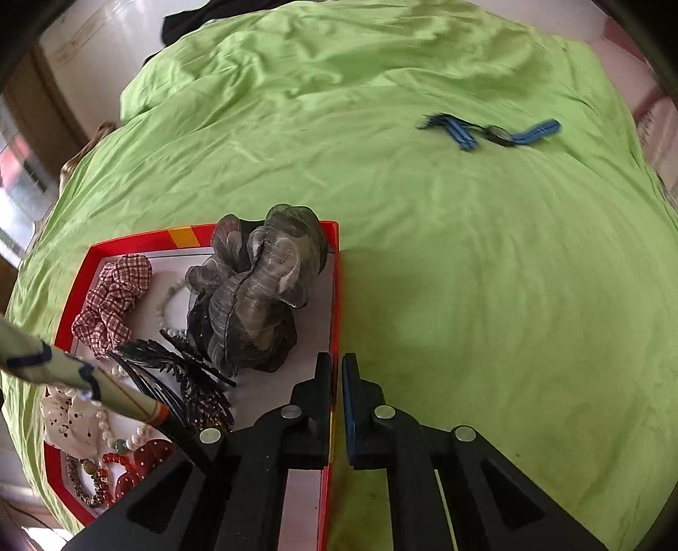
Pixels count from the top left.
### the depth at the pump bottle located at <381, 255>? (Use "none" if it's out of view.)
none

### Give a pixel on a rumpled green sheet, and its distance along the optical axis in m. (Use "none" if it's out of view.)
<487, 296>, 0.153 meters

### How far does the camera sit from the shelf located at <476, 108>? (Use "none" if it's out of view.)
none

